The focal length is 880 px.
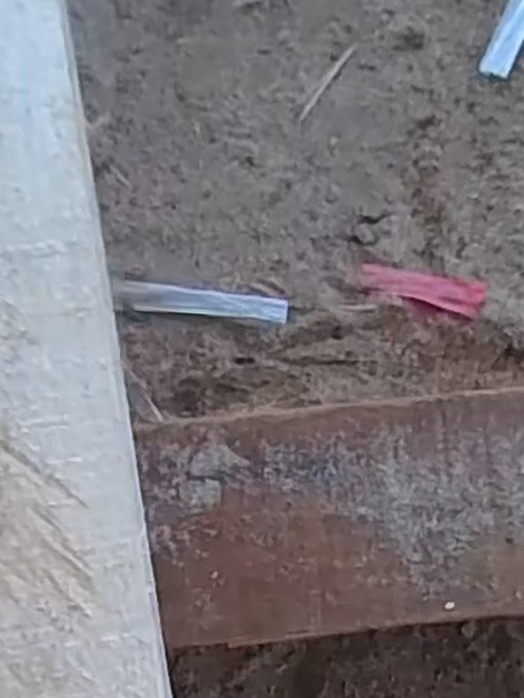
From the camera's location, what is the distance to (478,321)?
551 mm

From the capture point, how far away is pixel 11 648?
291 millimetres

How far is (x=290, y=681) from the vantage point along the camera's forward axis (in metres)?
0.535

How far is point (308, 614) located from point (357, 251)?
0.234 m

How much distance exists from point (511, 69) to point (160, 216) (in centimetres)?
23.6

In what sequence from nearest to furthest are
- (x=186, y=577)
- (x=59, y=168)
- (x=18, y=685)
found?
(x=18, y=685)
(x=59, y=168)
(x=186, y=577)

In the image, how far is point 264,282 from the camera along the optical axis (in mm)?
568

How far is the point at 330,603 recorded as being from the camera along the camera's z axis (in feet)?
1.519

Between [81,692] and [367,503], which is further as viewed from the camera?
[367,503]

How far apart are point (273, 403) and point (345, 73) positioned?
21.8 cm

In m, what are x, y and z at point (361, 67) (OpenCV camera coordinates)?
(0.062, -0.174, 0.607)

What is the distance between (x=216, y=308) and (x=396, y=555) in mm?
195

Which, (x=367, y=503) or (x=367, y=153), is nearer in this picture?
(x=367, y=503)

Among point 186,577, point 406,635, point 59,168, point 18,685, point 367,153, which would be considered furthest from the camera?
point 367,153

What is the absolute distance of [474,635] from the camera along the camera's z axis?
52.4cm

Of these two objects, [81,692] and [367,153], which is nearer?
[81,692]

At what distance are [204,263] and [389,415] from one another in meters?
0.164

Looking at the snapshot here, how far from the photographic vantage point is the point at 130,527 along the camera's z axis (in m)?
0.306

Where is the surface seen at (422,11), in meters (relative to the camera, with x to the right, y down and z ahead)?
(0.100, -0.209, 0.614)

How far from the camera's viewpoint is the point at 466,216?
57.9cm

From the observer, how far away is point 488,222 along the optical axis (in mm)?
579

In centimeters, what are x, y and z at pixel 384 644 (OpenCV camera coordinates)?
(7.7, 18.4, 52.9)

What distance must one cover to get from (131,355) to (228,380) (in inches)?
2.52
